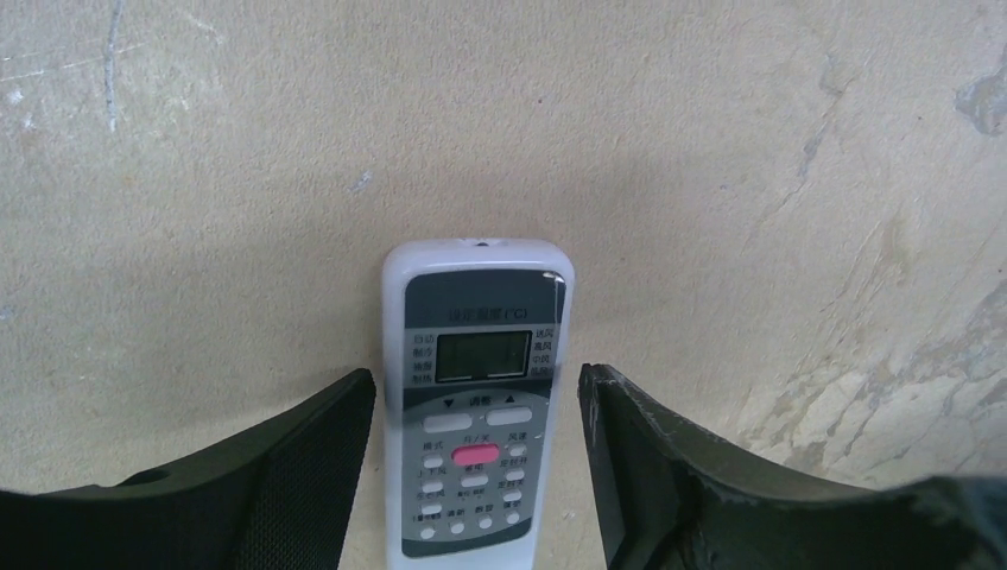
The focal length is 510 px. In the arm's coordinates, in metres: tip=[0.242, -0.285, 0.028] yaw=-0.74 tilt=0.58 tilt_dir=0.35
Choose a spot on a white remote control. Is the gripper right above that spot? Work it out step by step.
White remote control: pixel (476, 293)
Where the gripper would land: (484, 373)
Error right in the picture ≈ -0.002 m
Error up in the picture ≈ 0.025 m
Picture right, in the arm's axes = (cos(yaw), sin(yaw)) = (cos(-0.74), sin(-0.74)) = (0.738, -0.674)
Picture up, in the arm's axes = (-sin(yaw), cos(yaw)) = (0.674, 0.738)
Move = error right × picture right + error up × picture up = -0.002 × (0.738, -0.674) + 0.025 × (0.674, 0.738) = (0.015, 0.020) m
Target = tip + move = (0.242, -0.285) + (0.015, 0.020) = (0.257, -0.265) m
Distance to move = √(0.015² + 0.020²) = 0.025 m
Lined up (within 0.02 m)? 0.025 ≥ 0.02, so no
